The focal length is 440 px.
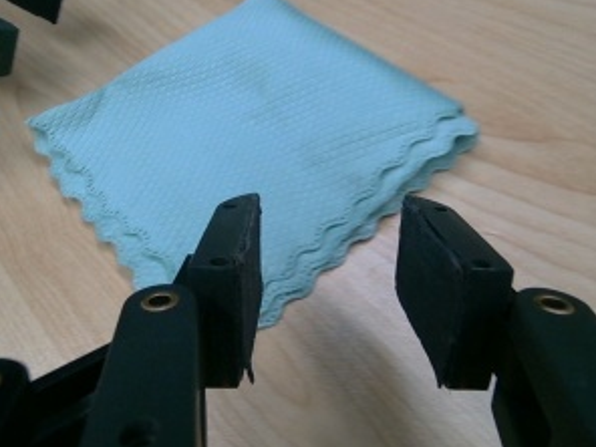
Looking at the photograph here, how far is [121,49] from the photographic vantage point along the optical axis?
22.0 centimetres

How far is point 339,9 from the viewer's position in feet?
0.73

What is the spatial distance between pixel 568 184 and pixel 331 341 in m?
0.10

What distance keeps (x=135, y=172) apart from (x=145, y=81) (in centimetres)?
4.8

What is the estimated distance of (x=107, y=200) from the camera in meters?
0.16

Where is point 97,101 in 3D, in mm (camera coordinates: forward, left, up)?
(191, 88, 54)

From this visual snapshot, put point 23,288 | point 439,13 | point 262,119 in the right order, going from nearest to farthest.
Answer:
point 23,288 → point 262,119 → point 439,13

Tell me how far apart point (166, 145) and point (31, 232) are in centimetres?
5.9

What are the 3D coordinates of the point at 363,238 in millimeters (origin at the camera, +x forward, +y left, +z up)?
(144, -21, -5)

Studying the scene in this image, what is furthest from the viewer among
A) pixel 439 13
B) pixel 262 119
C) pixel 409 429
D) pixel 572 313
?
pixel 439 13

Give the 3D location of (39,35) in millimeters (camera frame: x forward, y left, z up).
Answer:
(234, 141, 103)

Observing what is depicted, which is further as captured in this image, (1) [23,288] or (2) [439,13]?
(2) [439,13]

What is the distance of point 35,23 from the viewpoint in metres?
0.24

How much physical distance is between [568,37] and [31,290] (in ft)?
0.79

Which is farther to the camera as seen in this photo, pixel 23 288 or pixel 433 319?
pixel 23 288

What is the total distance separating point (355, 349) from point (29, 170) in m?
0.15

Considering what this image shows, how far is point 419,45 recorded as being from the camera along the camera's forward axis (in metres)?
0.20

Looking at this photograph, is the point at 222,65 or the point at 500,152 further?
the point at 222,65

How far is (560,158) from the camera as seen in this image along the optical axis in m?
0.16

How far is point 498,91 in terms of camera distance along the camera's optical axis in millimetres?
178

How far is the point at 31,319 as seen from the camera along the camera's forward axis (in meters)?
0.14

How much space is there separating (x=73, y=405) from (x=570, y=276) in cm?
13.3

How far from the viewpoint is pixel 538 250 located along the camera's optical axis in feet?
0.45
